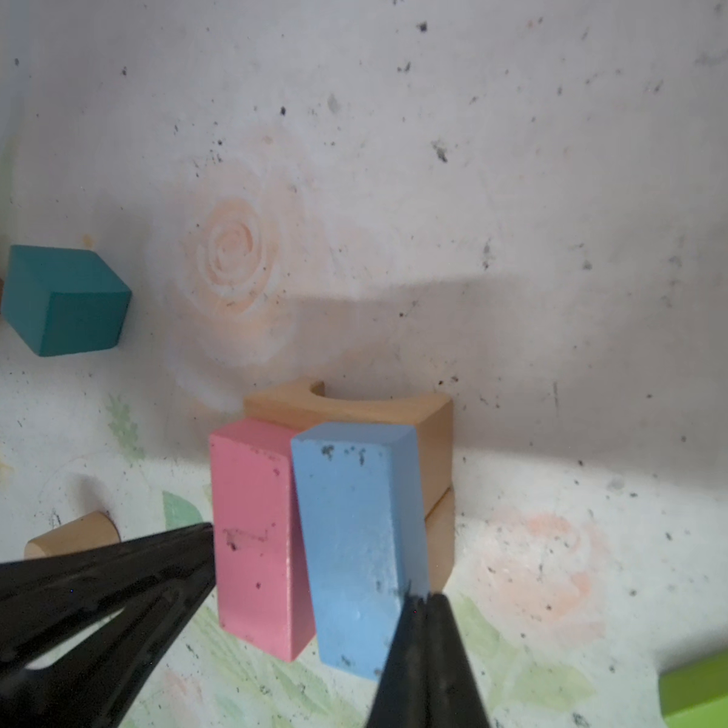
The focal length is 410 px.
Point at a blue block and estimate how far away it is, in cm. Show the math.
Pixel: (358, 535)
Edge pixels: (306, 556), (426, 545)
Size in pixels = sqrt((426 - 306)^2 + (556 - 545)^2) = 121 px
True size: about 3.1 cm
Depth = focal length * true size / size in pixels = 410 * 3.1 / 121 = 10.5 cm
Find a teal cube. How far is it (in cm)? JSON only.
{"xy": [65, 299], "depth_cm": 15.9}
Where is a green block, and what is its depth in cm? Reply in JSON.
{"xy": [717, 693], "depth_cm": 10.5}
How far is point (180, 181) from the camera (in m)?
0.16
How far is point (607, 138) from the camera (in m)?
0.10
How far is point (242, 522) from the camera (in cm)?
11.2
